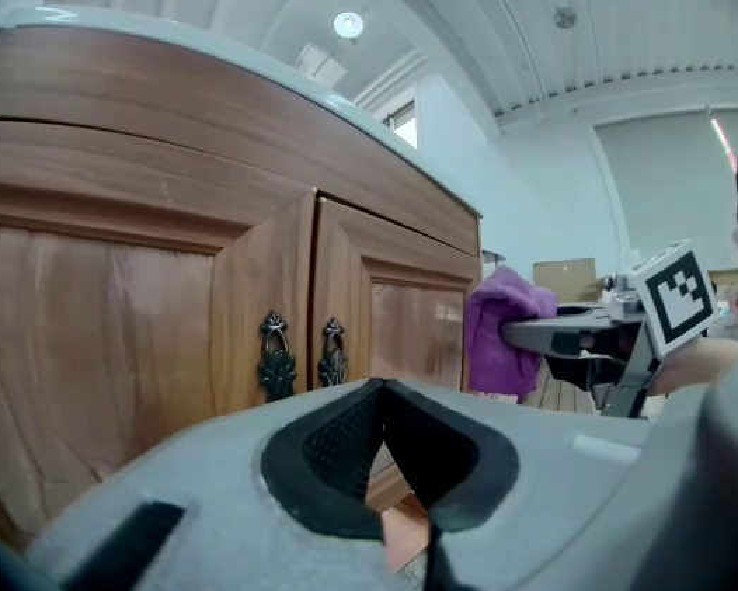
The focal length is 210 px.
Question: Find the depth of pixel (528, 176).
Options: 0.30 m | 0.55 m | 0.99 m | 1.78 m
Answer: 1.78 m

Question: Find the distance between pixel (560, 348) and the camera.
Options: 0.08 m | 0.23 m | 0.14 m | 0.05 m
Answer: 0.14 m

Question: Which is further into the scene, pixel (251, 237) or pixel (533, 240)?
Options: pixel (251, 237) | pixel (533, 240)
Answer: pixel (533, 240)

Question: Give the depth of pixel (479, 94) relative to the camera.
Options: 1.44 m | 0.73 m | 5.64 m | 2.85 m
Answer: 1.44 m

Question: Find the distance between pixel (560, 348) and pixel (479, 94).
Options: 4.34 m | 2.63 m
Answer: 2.63 m

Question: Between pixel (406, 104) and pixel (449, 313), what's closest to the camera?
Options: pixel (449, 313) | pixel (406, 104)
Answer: pixel (449, 313)

